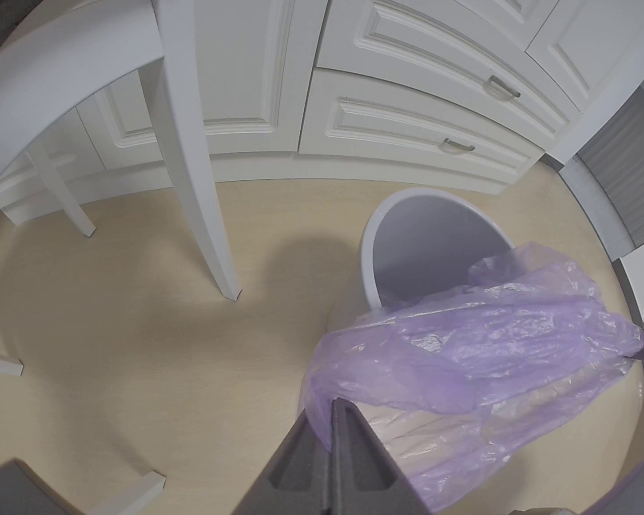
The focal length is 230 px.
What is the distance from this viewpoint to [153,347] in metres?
0.304

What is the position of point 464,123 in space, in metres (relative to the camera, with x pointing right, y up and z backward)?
(0.330, 0.326, -0.452)

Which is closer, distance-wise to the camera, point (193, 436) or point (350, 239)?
point (193, 436)

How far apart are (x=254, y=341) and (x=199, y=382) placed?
4.30 inches

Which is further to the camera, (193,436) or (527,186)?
(527,186)

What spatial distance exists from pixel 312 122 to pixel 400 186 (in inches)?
12.78

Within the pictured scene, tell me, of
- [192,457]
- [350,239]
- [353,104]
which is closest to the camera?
[192,457]

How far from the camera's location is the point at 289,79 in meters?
0.329

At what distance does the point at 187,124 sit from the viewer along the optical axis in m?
0.125

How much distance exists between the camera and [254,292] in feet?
1.276

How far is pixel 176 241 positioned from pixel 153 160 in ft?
0.566

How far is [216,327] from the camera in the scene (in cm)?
34.5

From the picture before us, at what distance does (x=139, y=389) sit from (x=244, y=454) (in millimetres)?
193

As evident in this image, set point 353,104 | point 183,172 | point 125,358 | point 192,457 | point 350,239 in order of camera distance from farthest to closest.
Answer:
point 350,239 → point 353,104 → point 125,358 → point 192,457 → point 183,172

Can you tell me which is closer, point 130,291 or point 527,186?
point 130,291

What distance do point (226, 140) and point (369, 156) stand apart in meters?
0.313

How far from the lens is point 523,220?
74.6 centimetres

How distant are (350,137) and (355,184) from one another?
0.140 metres

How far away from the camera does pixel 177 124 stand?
4.67 inches

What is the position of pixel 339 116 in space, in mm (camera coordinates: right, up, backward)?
(31, 274, -411)

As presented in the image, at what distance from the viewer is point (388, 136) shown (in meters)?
0.477

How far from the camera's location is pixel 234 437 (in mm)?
265

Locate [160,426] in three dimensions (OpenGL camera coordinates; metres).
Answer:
(-0.248, -0.247, -0.246)
